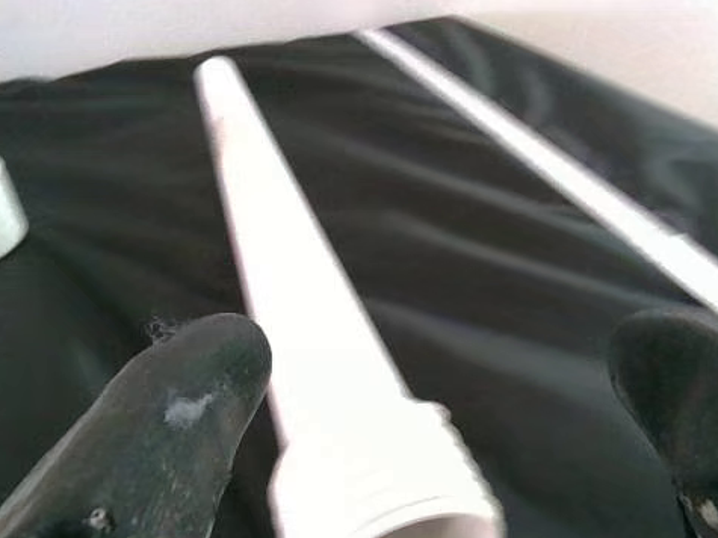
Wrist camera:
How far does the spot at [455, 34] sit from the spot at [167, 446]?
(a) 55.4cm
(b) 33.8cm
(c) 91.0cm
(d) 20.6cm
a
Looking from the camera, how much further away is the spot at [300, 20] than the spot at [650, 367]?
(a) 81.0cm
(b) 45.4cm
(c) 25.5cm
b
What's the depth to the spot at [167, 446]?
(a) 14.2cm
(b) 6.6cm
b
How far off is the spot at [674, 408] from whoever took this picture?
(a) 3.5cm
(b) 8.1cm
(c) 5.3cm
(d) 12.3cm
b
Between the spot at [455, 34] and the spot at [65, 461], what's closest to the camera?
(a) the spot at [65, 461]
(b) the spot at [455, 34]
a
